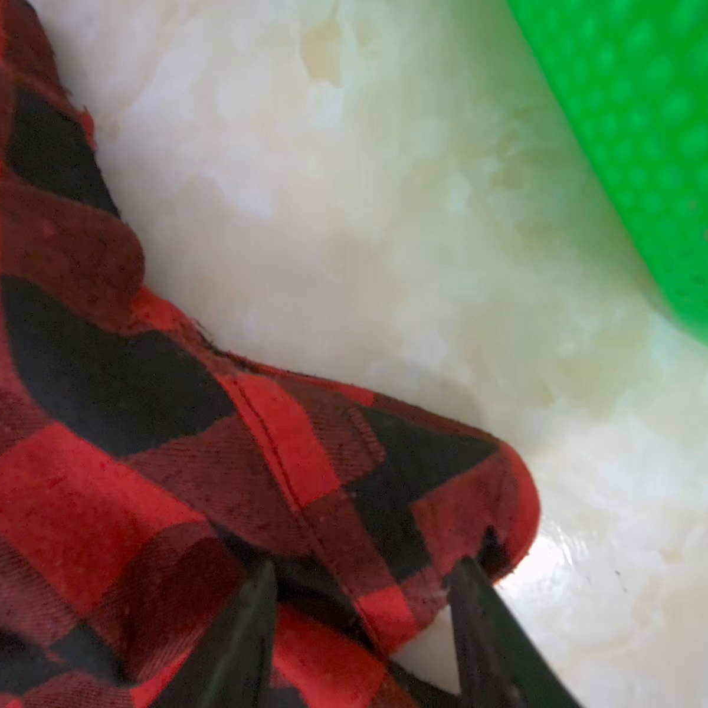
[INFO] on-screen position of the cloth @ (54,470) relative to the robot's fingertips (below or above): above
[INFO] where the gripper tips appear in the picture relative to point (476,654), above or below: above
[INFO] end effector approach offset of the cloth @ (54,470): 0.008 m
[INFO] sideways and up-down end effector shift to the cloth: 0.067 m to the left / 0.026 m up
